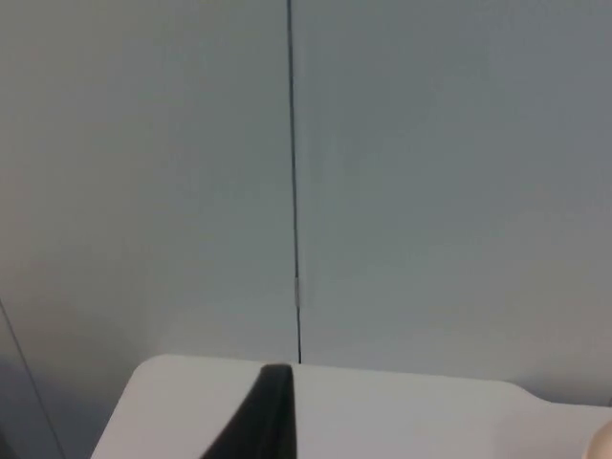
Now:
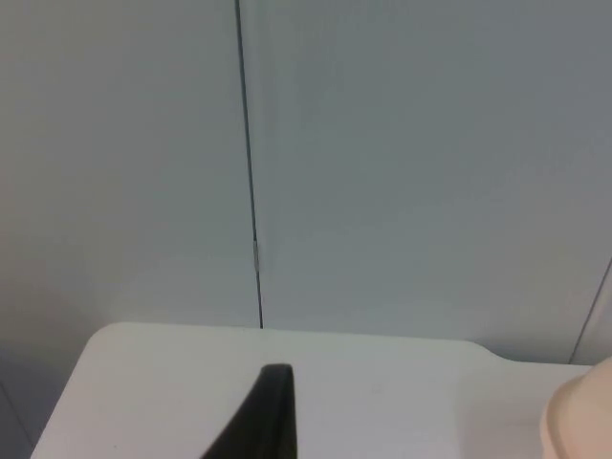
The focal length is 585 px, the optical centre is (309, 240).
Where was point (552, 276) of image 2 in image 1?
[591, 318]
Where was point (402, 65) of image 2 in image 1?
[441, 113]
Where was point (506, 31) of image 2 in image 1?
[542, 81]
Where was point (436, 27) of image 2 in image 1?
[475, 77]
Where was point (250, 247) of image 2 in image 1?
[291, 283]
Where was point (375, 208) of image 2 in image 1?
[414, 248]
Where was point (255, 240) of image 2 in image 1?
[297, 277]
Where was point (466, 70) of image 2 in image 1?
[503, 117]
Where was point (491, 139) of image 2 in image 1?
[529, 182]
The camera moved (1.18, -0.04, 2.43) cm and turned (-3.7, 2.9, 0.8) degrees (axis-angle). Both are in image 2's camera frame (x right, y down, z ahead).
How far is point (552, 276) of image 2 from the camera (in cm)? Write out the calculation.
Same point in image 1: (591, 318)
Lens distortion: small
With the camera's turn undone = (591, 318) rotated by (3.7, -2.9, -0.8) degrees = (555, 275)
Shift in x = 555 - 552 = 3 px, too small to triangulate
Estimated depth ≈ 67.3 cm
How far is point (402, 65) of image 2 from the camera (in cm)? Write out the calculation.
Same point in image 1: (441, 113)
Lens distortion: small
With the camera's turn undone = (441, 113) rotated by (3.7, -2.9, -0.8) degrees = (410, 73)
Shift in x = 410 - 402 = 8 px, too small to triangulate
Estimated depth ≈ 52.4 cm
